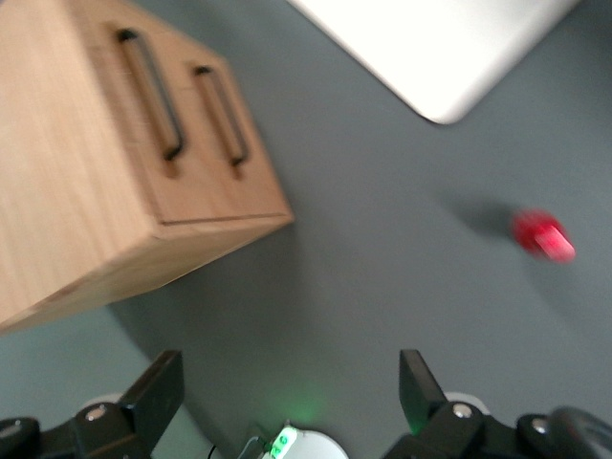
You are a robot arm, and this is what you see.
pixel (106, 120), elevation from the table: 13.1 inches
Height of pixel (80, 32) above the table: 12.9 inches
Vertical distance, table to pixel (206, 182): 8.6 inches
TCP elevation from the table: 19.0 inches
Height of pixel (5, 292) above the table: 13.2 inches
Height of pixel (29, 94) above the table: 13.1 inches
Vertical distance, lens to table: 24.3 inches
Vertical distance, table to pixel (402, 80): 0.0 inches
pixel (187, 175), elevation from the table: 9.8 inches
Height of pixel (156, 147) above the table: 11.2 inches
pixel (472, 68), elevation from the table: 0.0 inches
